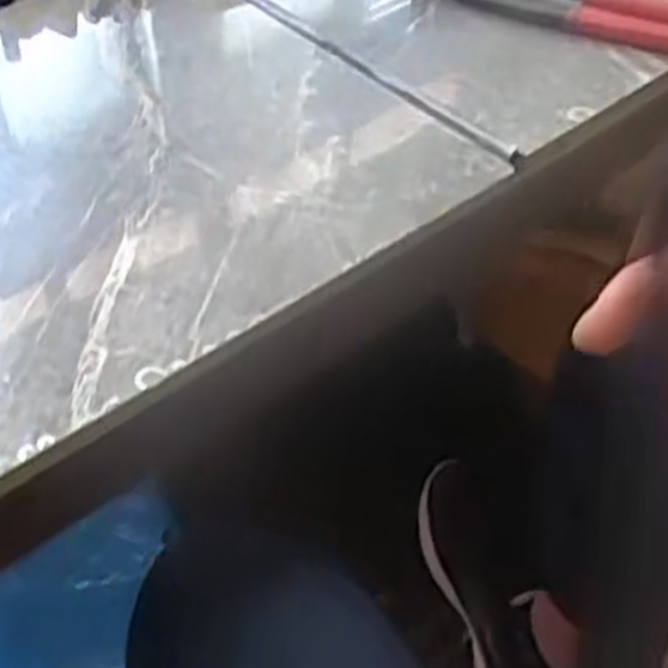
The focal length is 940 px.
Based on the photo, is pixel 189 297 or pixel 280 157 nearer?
pixel 189 297

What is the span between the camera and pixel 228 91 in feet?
1.50

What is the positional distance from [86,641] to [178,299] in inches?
31.06

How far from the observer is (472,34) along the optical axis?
494 millimetres

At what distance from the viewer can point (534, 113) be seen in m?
0.45

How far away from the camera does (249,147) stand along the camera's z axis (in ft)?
1.42

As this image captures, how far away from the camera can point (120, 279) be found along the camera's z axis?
374mm

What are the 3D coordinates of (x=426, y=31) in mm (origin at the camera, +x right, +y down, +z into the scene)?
(49, -160, 494)

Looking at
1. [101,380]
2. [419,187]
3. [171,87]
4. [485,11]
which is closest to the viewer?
[101,380]

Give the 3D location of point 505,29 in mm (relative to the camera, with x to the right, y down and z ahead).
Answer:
(91, -161, 496)

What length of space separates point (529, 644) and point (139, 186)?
571mm

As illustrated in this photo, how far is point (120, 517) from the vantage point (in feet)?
3.61

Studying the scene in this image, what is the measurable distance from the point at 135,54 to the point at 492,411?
91.5cm

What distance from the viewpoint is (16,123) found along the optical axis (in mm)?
448

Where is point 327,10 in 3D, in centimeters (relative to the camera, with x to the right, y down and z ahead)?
(-0.3, -17.9, 51.0)

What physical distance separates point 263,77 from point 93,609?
2.537ft

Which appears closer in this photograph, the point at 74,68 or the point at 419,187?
the point at 419,187

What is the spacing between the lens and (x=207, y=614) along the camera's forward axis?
0.49 m

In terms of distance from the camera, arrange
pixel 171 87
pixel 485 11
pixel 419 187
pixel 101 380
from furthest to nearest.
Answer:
pixel 485 11 → pixel 171 87 → pixel 419 187 → pixel 101 380

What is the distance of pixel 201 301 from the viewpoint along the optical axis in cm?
36.8

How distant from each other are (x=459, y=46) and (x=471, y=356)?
0.79 metres

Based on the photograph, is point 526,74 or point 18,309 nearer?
point 18,309

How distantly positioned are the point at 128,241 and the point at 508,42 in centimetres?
23.2
